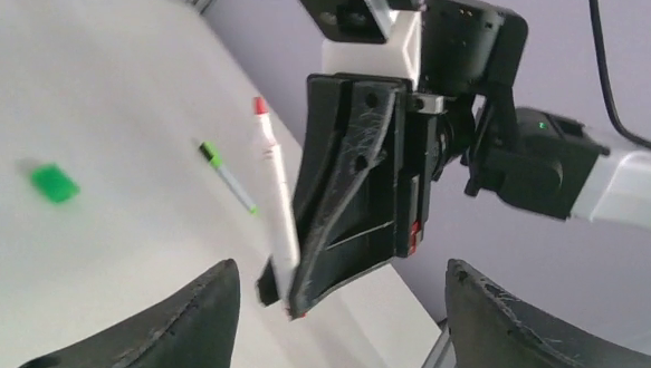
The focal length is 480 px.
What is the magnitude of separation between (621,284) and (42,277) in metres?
0.727

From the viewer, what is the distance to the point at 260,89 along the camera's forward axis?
0.895 meters

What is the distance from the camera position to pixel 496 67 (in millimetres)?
303

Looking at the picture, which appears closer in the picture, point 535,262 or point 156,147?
point 156,147

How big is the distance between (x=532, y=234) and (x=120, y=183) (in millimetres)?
581

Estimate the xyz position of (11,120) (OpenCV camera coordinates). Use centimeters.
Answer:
(-27.2, -5.4, 43.1)

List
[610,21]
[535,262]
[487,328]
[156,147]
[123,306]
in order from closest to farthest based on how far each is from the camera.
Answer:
[487,328], [123,306], [156,147], [610,21], [535,262]

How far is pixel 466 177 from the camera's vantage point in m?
0.757

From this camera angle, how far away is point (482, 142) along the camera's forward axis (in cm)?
32.0

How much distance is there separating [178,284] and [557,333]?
0.402m

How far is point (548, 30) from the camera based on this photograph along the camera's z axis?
683mm

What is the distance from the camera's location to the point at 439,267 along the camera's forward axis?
31.15 inches

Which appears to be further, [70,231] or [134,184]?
[134,184]

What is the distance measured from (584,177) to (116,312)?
35.9cm

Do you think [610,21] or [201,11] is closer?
[610,21]

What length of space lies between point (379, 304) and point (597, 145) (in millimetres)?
422

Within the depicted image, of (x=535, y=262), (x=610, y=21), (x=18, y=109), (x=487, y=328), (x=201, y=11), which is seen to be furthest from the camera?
(x=201, y=11)

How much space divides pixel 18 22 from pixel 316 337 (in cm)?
45.7

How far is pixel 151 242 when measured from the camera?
45.2cm

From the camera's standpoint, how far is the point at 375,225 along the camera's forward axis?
26.4 centimetres

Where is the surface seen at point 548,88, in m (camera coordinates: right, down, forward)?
(0.322, -0.137, 0.684)

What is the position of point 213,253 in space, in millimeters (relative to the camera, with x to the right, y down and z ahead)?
(-115, 73, 500)

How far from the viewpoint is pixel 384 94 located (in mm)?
241
